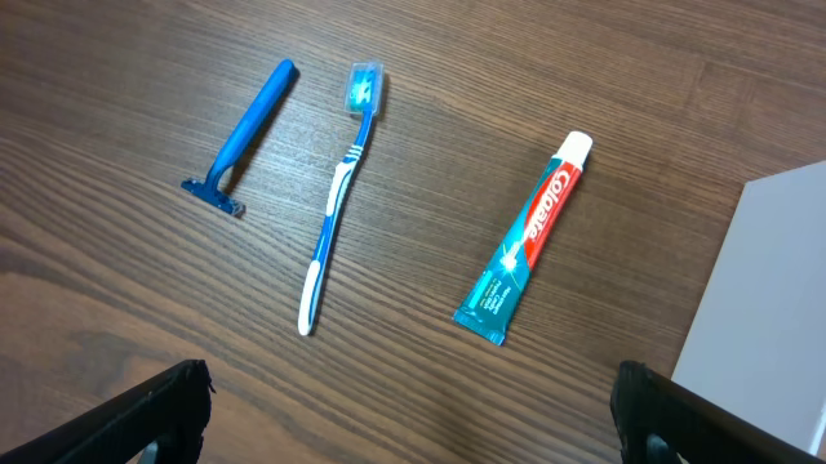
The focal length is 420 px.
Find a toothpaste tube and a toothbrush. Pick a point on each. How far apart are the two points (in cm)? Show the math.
Toothpaste tube: pixel (485, 309), depth ≈ 26.5 cm
Toothbrush: pixel (363, 97), depth ≈ 28.0 cm
Difference across the image ≈ 16.0 cm
Depth difference = 28.0 - 26.5 = 1.5 cm
Distance = sqrt(difference across the image^2 + depth difference^2) = sqrt(16.0^2 + 1.5^2) = 16.1 cm
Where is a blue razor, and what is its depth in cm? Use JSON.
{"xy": [204, 191], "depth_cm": 27.8}
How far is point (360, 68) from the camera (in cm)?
28.4
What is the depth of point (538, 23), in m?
0.29
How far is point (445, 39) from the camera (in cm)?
29.6
